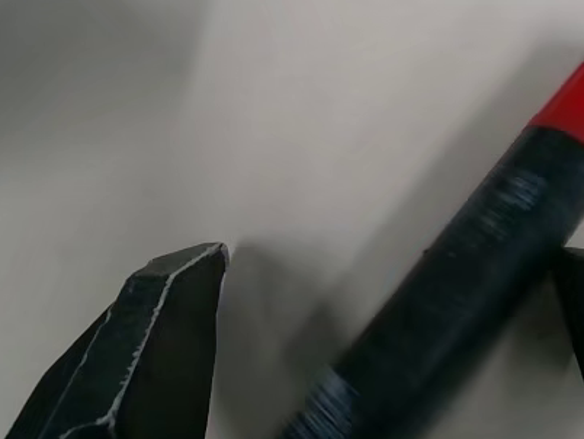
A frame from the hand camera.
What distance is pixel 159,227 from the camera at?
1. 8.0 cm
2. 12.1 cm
2. 12.1 cm
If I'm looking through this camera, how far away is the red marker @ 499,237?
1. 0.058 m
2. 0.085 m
2. 0.085 m
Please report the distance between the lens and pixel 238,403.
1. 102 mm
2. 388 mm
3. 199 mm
1. 102 mm
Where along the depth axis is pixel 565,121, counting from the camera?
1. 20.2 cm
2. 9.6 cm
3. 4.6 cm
2. 9.6 cm
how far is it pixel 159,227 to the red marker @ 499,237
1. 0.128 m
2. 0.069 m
2. 0.069 m
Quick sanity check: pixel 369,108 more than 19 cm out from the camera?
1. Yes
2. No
2. No
